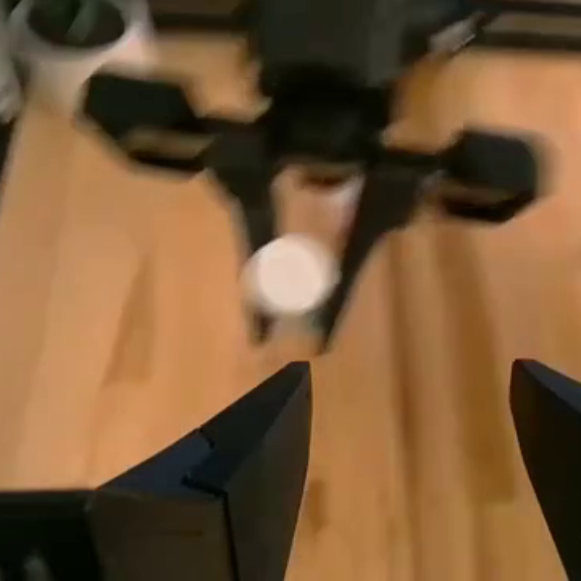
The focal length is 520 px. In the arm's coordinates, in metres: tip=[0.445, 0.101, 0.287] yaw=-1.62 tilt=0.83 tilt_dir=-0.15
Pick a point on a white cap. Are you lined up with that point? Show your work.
White cap: at (289, 275)
Going straight down, the gripper lands at: (343, 502)
Gap right in the image ≈ -0.033 m
Gap up in the image ≈ 0.052 m
Image right, in the arm's axes = (cos(yaw), sin(yaw)) = (cos(-1.62), sin(-1.62)) = (-0.049, -0.999)
Image up, in the arm's axes = (-sin(yaw), cos(yaw)) = (0.999, -0.049)
Move = gap right × image right + gap up × image up = -0.033 × (-0.049, -0.999) + 0.052 × (0.999, -0.049) = (0.054, 0.030) m
Goal = tip + move = (0.445, 0.101) + (0.054, 0.030) = (0.499, 0.131) m
Length of the move = √(0.054² + 0.030²) = 0.062 m
Lined up (within 0.02 m)? 0.062 ≥ 0.02, so no
